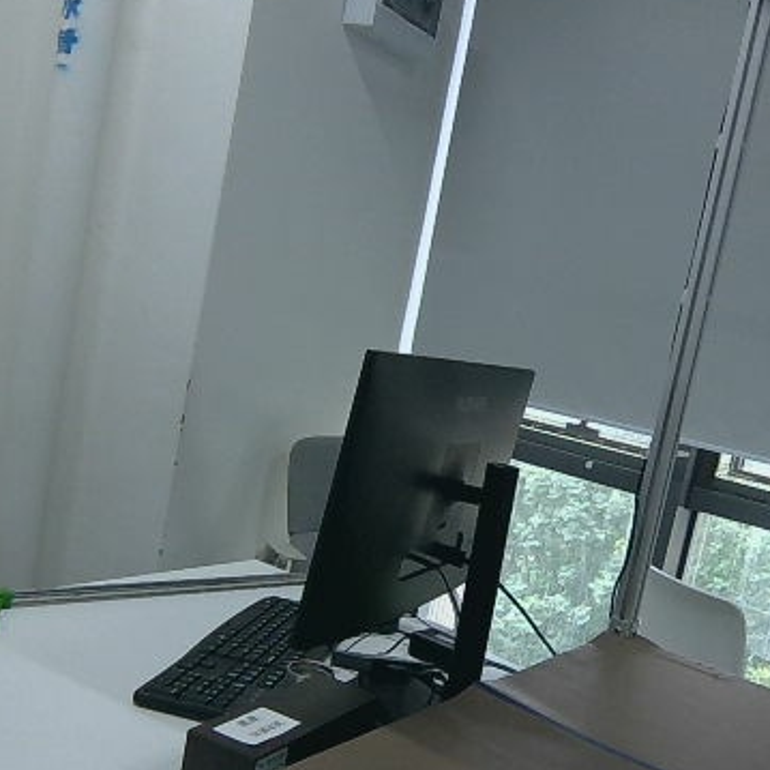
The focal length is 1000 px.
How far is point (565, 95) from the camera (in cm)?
276.7
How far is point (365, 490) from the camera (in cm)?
103.4
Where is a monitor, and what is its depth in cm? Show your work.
Location: (432, 432)
Opposite edges: (392, 626), (440, 358)
Size in the image = √((440 - 392)² + (626 - 358)²) = 272 px
True size ≈ 32.8 cm
Depth = focal length × true size / size in the image = 1000 × 32.8 / 272 = 120.6 cm
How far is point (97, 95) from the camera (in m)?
2.320
